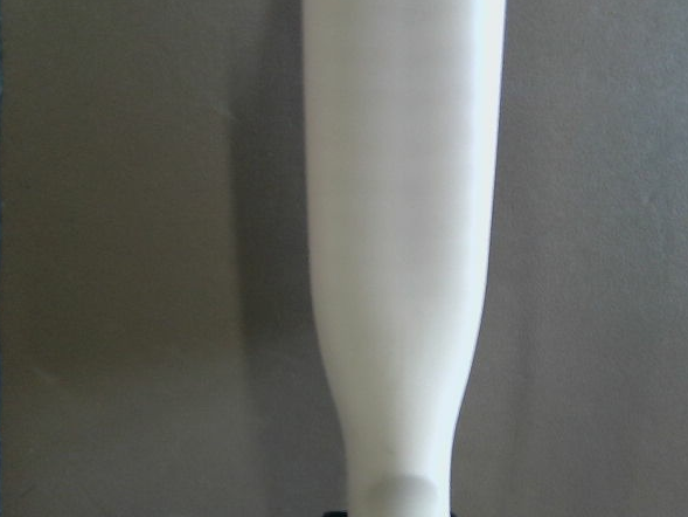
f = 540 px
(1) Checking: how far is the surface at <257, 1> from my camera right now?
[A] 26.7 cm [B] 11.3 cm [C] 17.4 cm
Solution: [C] 17.4 cm
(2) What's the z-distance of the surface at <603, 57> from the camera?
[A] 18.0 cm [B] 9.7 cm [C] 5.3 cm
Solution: [A] 18.0 cm
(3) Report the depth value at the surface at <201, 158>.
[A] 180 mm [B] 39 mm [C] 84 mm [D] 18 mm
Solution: [A] 180 mm
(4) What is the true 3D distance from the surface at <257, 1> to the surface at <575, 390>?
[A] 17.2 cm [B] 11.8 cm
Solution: [A] 17.2 cm
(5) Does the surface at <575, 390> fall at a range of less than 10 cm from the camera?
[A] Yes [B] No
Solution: [B] No
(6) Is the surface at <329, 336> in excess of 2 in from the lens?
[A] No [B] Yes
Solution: [B] Yes
